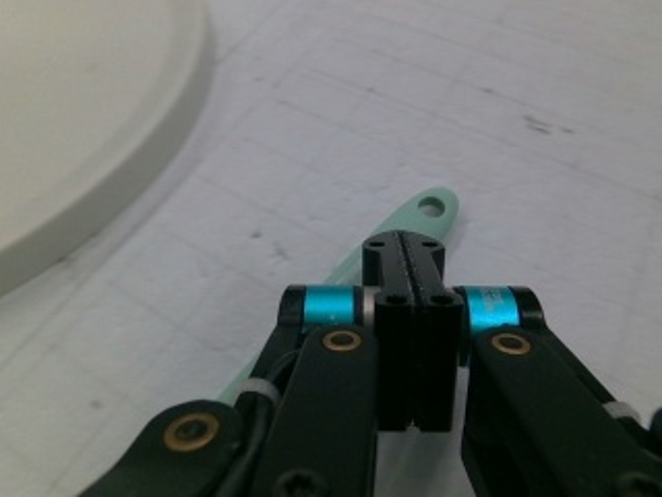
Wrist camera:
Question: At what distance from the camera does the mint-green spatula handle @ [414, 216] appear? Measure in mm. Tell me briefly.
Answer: That's 121 millimetres.

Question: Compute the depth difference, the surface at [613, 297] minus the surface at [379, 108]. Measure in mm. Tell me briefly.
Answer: -40 millimetres.

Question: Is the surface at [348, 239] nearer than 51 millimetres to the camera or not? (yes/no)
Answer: No.

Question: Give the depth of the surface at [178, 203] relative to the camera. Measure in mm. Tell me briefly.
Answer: About 132 millimetres.

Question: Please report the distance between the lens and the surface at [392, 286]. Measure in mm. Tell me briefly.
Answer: 80 millimetres.

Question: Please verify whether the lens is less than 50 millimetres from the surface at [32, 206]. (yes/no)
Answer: No.

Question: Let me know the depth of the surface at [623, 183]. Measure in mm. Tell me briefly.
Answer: Close to 127 millimetres.

